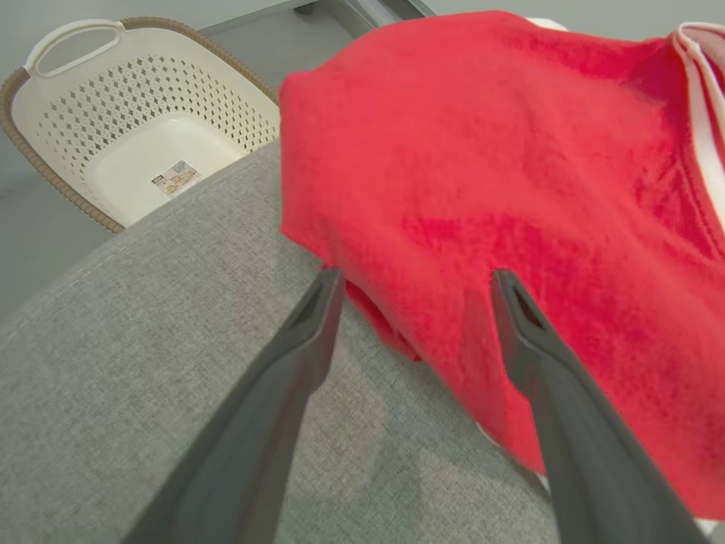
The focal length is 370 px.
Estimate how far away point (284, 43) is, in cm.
64.7
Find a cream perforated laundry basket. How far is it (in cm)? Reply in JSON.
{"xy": [149, 97], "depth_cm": 49.7}
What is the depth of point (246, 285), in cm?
16.8
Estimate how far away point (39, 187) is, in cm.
46.0
